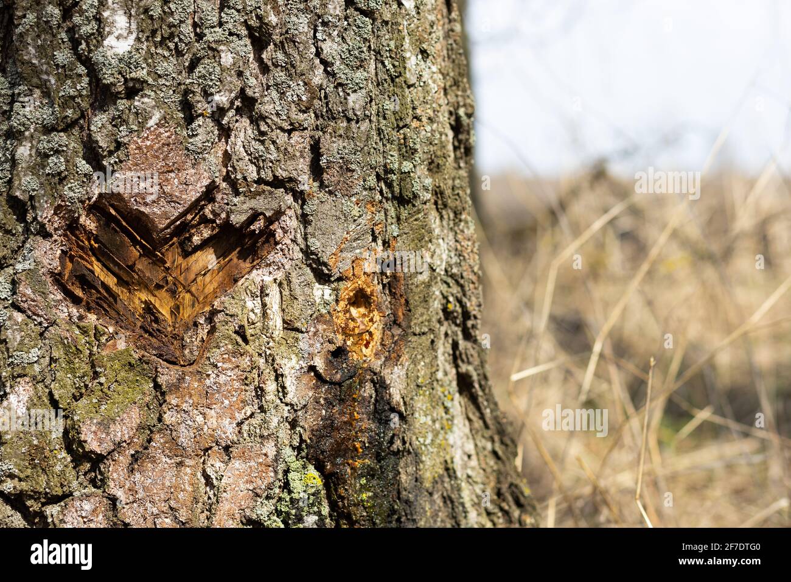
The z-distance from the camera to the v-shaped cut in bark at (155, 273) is 0.445 m.
